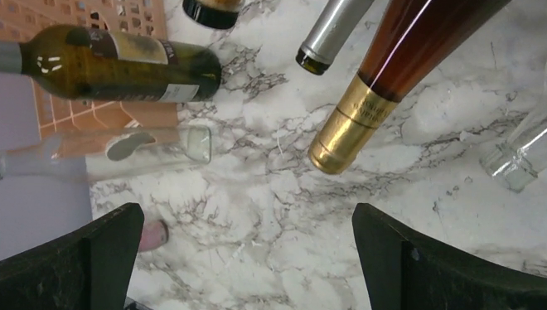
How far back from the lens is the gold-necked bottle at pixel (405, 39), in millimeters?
180 mm.
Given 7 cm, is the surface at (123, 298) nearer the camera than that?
No.
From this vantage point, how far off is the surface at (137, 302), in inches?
26.7 in.
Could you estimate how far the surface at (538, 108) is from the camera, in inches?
10.5 in.
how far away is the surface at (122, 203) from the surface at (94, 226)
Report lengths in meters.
0.616 m.
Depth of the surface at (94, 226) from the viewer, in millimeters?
111 mm.
